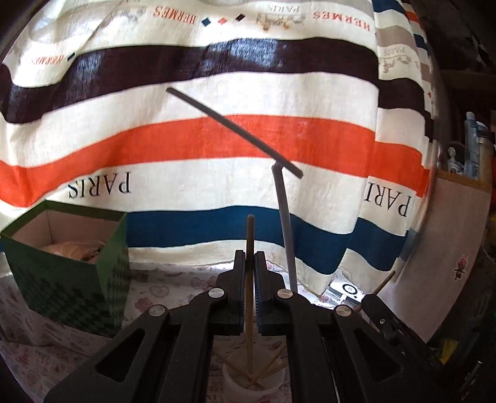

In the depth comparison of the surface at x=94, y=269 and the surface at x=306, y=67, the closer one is the surface at x=94, y=269.
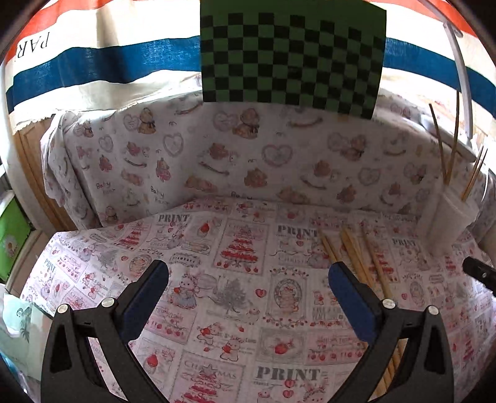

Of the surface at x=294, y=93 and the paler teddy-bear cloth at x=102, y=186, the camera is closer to the surface at x=294, y=93.
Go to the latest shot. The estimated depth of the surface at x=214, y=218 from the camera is 244 millimetres.
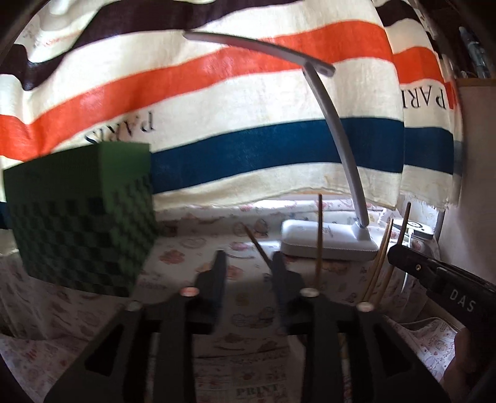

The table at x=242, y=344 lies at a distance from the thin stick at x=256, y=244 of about 141 millimetres.
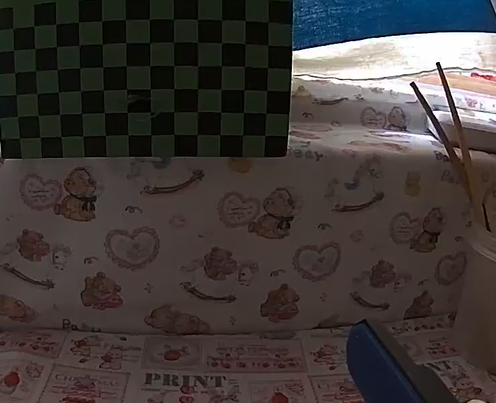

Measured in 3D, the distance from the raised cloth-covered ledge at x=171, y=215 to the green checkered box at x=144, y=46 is 110 millimetres.
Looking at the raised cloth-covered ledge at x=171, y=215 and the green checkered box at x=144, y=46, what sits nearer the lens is the green checkered box.
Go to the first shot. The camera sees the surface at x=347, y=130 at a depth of 195 millimetres.
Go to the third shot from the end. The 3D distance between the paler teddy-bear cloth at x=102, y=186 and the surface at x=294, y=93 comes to 333 millimetres.
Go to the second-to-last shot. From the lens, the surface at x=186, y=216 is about 261 millimetres away.
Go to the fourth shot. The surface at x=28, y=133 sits 215 millimetres from the camera.
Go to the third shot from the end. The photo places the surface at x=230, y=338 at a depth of 135 millimetres.
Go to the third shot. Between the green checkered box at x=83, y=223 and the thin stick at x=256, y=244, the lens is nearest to the green checkered box.
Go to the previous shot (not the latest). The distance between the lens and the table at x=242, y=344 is 205 millimetres.
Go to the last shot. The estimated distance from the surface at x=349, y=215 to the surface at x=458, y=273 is 133 millimetres.
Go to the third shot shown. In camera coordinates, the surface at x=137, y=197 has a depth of 176 millimetres.
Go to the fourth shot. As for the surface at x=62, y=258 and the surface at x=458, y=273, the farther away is the surface at x=458, y=273.
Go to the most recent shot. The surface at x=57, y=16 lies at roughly 195 millimetres from the camera.
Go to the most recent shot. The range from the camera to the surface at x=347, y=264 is 308 millimetres.
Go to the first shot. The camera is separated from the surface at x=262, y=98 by 236 millimetres.
